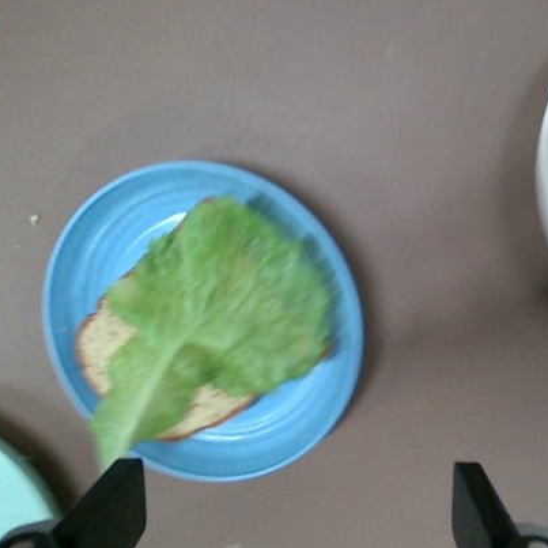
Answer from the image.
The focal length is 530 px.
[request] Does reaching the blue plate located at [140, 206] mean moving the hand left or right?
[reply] left
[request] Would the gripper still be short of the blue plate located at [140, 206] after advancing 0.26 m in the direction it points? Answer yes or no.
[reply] No
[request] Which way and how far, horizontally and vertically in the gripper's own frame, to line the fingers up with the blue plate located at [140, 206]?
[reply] Left by 0.104 m; up by 0.087 m
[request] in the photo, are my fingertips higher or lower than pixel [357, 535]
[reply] Higher
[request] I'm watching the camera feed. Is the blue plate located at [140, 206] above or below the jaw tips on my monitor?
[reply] Above
